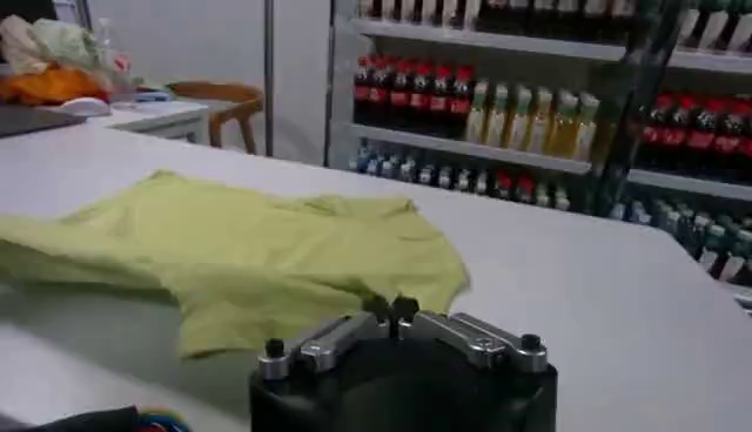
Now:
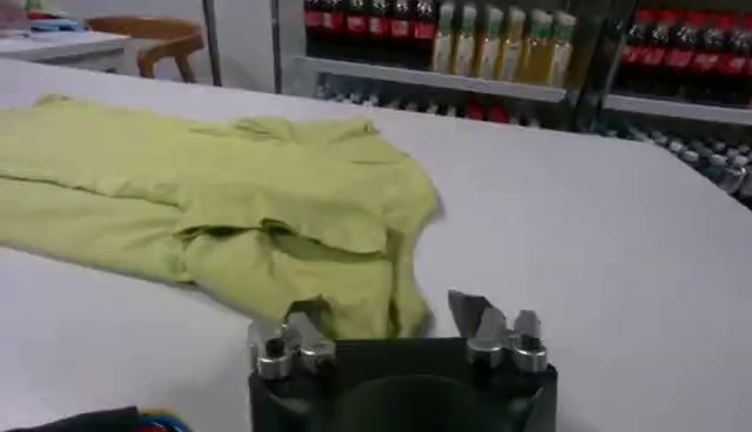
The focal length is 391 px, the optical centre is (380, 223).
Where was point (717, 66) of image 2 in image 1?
[737, 148]
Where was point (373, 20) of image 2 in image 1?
[414, 96]
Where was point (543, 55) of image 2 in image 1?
[569, 132]
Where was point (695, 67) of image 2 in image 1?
[715, 149]
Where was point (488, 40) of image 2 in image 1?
[517, 116]
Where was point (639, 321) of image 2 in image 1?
[617, 387]
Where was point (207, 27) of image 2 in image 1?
[265, 89]
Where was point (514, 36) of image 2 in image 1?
[542, 114]
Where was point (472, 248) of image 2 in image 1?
[490, 319]
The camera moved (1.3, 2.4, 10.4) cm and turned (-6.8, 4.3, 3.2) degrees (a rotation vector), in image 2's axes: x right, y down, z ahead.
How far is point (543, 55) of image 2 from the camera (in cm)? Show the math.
In image 1: (569, 132)
Lens distortion: small
Corrected for the turn = (569, 132) rotated by (6.8, -4.3, -3.2) degrees = (533, 76)
Disparity in y = 76 - 55 = 21 px
Pixels from centre = 76 - 223 = -147 px
Depth = (focal length * move down - pixels from centre * move ahead) / disparity = (391 * 2.4 - (-147) * 10.4) / 21 = (938.4 - (-1528.8)) / 21 = 2467.2 / 21 = 117.5 cm
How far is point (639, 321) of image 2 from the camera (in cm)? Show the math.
In image 1: (617, 387)
Lens distortion: small
Corrected for the turn = (617, 387) rotated by (6.8, -4.3, -3.2) degrees = (577, 318)
Disparity in x = 577 - 639 = -62 px
Pixels from centre = 577 - 380 = 197 px
Depth = (focal length * move right - pixels from centre * move ahead) / disparity = (391 * 1.3 - 197 * 10.4) / (-62) = (508.3 - 2048.8) / (-62) = -1540.5 / (-62) = 24.8 cm
